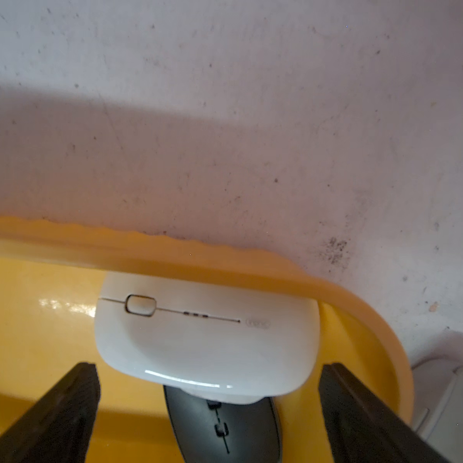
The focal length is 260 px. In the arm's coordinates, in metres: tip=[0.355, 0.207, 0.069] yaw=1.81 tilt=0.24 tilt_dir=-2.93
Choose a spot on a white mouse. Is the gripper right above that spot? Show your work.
White mouse: pixel (227, 343)
Going straight down, the gripper lands at: (220, 359)
Offset right in the picture ≈ 0.003 m
Offset up in the picture ≈ 0.007 m
Picture right, in the arm's axes = (cos(yaw), sin(yaw)) = (cos(1.81), sin(1.81)) = (-0.237, 0.972)
Picture up, in the arm's axes = (-sin(yaw), cos(yaw)) = (-0.972, -0.237)
Move = offset right × picture right + offset up × picture up = 0.003 × (-0.237, 0.972) + 0.007 × (-0.972, -0.237) = (-0.008, 0.001) m
New position = tip + move = (0.355, 0.207) + (-0.008, 0.001) = (0.347, 0.208) m
Distance to move = √((-0.008)² + 0.001²) = 0.008 m
Lined up (within 0.02 m)? 0.008 < 0.02, so yes
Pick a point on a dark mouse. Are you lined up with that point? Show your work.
Dark mouse: pixel (220, 431)
Going straight down, the gripper lands at: (220, 359)
Offset right in the picture ≈ 0.000 m
Offset up in the picture ≈ -0.051 m
Picture right, in the arm's axes = (cos(yaw), sin(yaw)) = (cos(1.81), sin(1.81)) = (-0.237, 0.972)
Picture up, in the arm's axes = (-sin(yaw), cos(yaw)) = (-0.972, -0.237)
Move = offset right × picture right + offset up × picture up = 0.000 × (-0.237, 0.972) + (-0.051) × (-0.972, -0.237) = (0.050, 0.012) m
New position = tip + move = (0.355, 0.207) + (0.050, 0.012) = (0.405, 0.219) m
Distance to move = √(0.050² + 0.012²) = 0.051 m
Lined up (within 0.02 m)? 0.051 ≥ 0.02, so no
